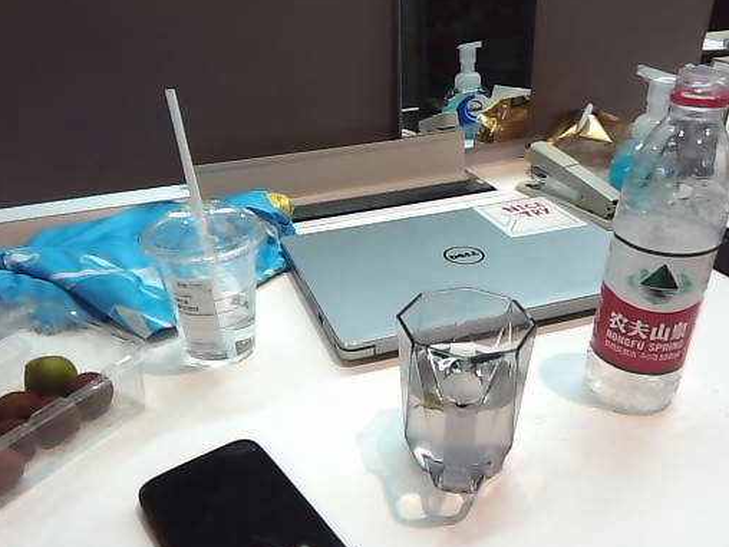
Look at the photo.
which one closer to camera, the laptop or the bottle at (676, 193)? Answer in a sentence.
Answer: When the laptop and the bottle at (676, 193) are compared by distance to the camera, the closer is the bottle.
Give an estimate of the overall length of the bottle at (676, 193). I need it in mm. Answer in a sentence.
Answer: Measured end to end, the bottle at (676, 193) is approximately 227 millimeters.
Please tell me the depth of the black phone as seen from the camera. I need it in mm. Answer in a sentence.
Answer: The range from the camera to the black phone is 386 millimeters.
